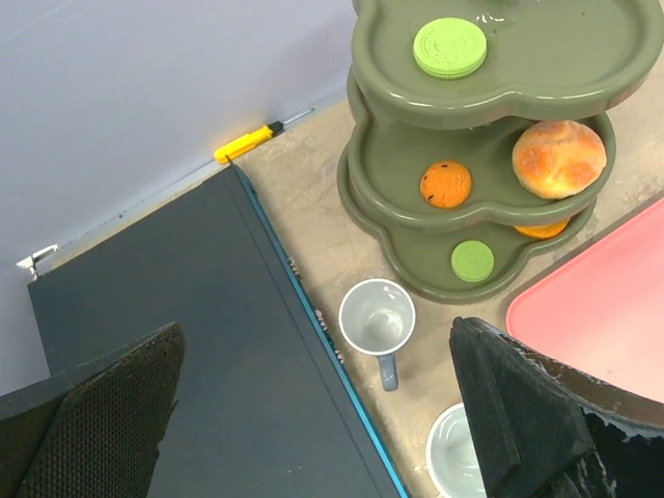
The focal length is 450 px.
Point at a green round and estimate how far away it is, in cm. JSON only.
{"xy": [449, 38], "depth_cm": 27.1}
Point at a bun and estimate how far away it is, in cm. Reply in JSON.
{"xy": [559, 155], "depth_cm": 32.8}
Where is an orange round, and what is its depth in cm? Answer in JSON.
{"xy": [446, 181], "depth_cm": 36.5}
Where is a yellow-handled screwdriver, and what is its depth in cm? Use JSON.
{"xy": [254, 139], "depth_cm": 58.7}
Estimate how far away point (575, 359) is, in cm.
43.8
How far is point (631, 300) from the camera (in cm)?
44.4
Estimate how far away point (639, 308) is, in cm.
44.1
